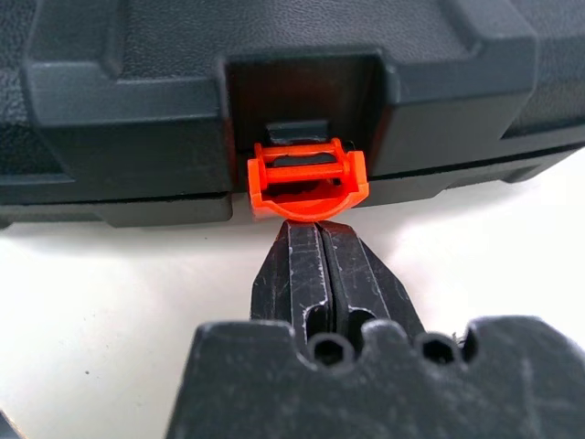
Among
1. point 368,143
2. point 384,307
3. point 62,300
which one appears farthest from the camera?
point 62,300

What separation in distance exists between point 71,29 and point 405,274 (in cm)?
11.1

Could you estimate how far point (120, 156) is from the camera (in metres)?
0.071

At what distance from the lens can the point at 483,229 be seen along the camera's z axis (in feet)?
0.433

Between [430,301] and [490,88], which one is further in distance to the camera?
[430,301]

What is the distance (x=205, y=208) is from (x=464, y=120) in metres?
0.069

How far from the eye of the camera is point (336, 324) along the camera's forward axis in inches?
2.56

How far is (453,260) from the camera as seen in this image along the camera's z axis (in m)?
0.126

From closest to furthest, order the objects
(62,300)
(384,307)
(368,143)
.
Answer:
(384,307) → (368,143) → (62,300)

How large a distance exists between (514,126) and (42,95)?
0.336 ft

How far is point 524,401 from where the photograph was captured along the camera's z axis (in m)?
0.043

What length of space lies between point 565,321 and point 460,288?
37mm

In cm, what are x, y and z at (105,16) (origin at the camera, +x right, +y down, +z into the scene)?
(-3.5, -3.8, 6.8)

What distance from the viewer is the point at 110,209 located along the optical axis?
97 millimetres

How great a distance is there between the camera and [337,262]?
2.85 inches

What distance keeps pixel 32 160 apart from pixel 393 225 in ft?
0.352

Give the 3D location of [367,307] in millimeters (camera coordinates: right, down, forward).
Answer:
(13, 15, 61)

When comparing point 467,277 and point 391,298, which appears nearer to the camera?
point 391,298

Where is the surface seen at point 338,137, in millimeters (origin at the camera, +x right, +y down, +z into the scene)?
(12, -20, 89)

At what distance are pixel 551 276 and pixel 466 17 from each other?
99mm

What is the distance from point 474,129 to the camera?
0.270ft

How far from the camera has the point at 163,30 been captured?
69 millimetres
